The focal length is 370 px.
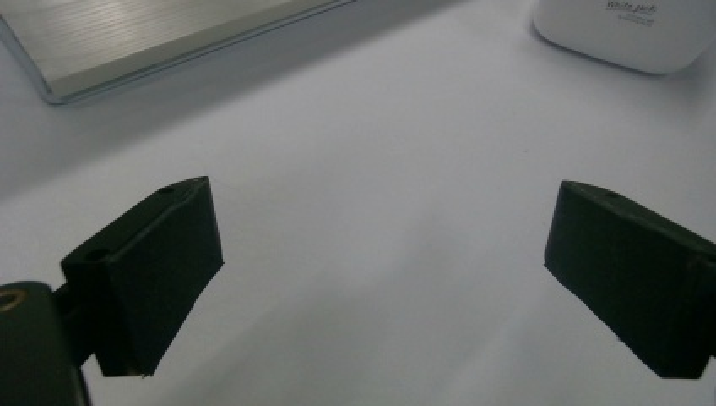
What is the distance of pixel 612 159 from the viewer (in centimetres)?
19.9

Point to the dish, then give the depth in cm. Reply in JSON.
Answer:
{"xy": [623, 29], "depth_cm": 23.3}

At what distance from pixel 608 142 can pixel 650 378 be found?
0.416ft

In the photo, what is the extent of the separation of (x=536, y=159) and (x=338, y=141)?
10.5cm

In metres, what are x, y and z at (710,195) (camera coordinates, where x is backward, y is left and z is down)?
(-0.192, -0.187, -0.004)

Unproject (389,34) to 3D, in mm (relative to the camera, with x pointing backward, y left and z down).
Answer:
(-245, -22, -113)

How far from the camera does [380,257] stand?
0.496 feet

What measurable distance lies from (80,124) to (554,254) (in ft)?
0.678

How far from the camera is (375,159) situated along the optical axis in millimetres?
181

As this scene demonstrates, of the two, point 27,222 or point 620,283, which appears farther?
point 27,222

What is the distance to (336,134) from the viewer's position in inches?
7.41

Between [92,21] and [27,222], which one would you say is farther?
[92,21]

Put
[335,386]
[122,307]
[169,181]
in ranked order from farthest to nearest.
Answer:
[169,181]
[335,386]
[122,307]

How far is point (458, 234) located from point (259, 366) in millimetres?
97

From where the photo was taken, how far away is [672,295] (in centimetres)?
6.5

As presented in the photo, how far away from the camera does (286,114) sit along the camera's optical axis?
0.633ft

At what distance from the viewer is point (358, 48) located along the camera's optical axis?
233mm

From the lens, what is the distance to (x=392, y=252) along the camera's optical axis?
0.153 meters
